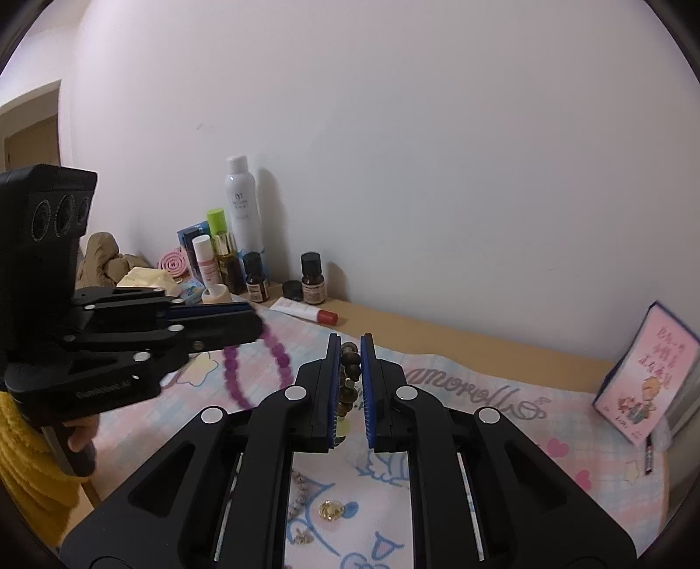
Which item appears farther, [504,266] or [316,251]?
[316,251]

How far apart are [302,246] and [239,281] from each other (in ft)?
0.43

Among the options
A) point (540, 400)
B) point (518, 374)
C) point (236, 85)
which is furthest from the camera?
point (236, 85)

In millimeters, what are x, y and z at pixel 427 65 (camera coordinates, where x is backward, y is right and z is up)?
(-239, 95, 255)

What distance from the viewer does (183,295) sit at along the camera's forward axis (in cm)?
42.5

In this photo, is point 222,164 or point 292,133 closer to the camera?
point 292,133

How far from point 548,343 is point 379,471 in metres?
0.32

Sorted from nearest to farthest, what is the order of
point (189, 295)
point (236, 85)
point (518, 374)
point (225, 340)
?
1. point (225, 340)
2. point (518, 374)
3. point (236, 85)
4. point (189, 295)

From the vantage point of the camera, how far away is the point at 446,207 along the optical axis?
322 millimetres

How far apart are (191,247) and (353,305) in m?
0.32

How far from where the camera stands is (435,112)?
0.27m

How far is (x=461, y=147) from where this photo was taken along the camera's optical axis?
278 millimetres

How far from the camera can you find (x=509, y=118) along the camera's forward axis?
232mm

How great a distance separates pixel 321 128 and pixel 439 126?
163 millimetres

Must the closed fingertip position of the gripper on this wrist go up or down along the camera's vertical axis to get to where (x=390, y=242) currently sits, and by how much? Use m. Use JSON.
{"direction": "up", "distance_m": 0.087}

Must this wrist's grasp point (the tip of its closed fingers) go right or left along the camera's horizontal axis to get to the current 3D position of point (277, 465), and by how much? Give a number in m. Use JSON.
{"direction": "left", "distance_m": 0.018}

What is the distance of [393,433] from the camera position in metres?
0.07

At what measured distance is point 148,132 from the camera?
49.0 cm

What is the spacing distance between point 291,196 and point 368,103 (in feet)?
0.63

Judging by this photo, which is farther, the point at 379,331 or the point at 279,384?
the point at 379,331

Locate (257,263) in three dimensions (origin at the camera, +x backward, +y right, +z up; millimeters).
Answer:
(-419, -148, 23)

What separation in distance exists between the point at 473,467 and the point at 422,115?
34.0cm

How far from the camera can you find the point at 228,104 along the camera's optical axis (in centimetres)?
37.1

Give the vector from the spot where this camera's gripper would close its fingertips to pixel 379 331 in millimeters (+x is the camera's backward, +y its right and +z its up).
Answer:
(-252, 43, -41)

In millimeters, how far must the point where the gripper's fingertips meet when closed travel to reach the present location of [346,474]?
166

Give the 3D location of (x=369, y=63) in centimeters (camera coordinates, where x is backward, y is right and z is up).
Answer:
(-26.4, 2.6, 27.4)

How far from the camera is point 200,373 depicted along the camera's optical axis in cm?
30.1
